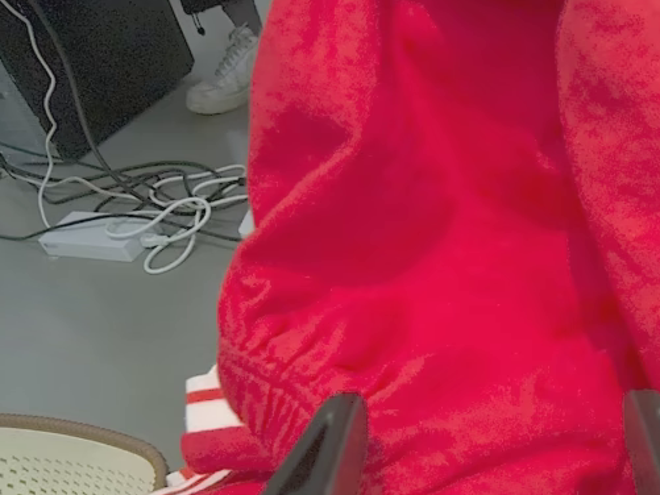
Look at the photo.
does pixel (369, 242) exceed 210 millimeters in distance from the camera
No
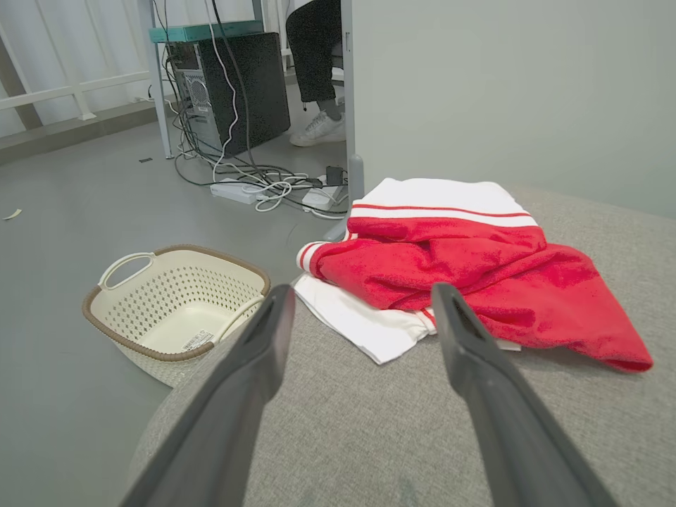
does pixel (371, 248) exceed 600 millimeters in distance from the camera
No
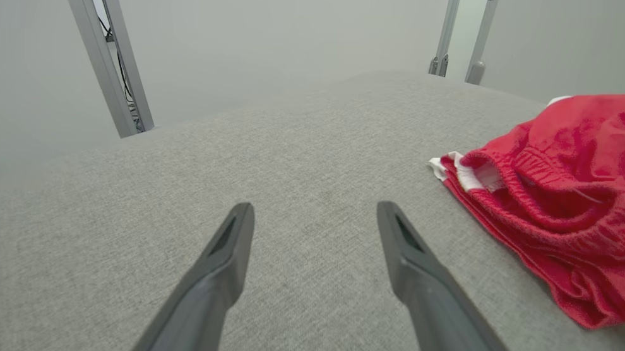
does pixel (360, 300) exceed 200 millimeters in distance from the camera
No
